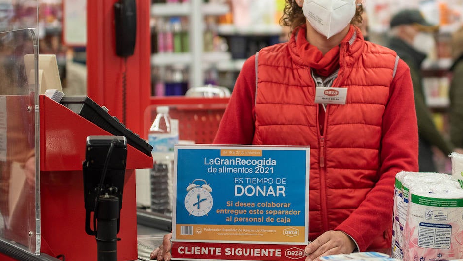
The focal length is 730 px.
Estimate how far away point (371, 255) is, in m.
1.693
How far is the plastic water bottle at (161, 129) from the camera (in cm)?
332.6
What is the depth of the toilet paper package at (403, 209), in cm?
186.1
